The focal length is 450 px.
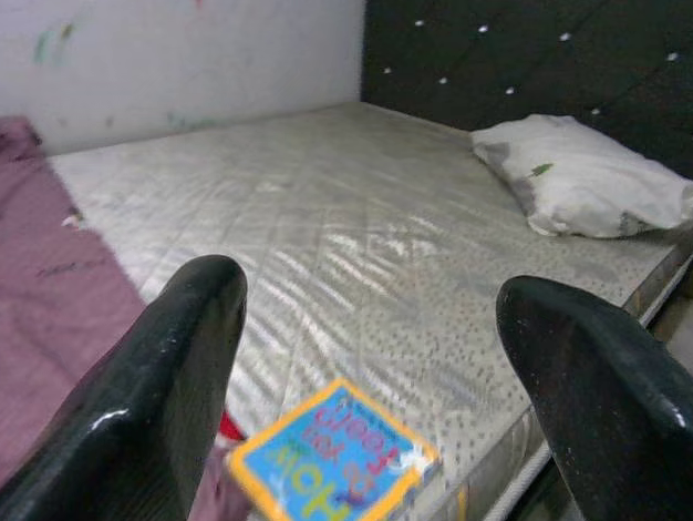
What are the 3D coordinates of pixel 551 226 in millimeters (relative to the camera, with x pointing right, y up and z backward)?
(444, 73, -970)

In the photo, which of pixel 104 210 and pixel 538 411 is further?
pixel 104 210

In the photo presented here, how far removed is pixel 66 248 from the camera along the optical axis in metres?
0.797

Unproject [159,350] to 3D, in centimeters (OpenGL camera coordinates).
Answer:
(-2.7, -1.3, -6.5)

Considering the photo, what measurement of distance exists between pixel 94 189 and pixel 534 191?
3.373ft

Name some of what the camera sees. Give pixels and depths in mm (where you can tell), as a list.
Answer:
- dark headboard [520,63]
- bed [355,251]: 881 mm
- white pillow [578,189]: 939 mm
- colourful book [332,455]: 497 mm

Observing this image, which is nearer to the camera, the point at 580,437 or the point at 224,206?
the point at 580,437

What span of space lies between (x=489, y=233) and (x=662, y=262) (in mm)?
348

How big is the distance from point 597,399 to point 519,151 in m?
1.176

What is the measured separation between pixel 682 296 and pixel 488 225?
2.287 feet

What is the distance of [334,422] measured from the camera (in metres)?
0.535

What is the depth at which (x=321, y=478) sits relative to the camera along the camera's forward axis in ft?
1.551

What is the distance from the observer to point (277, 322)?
2.275 feet

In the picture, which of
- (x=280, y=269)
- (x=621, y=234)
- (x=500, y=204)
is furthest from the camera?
(x=500, y=204)

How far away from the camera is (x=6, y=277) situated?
0.719 meters

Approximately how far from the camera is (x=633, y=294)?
811 millimetres

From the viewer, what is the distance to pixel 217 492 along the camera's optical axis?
15.11 inches

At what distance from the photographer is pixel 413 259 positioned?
0.864 metres
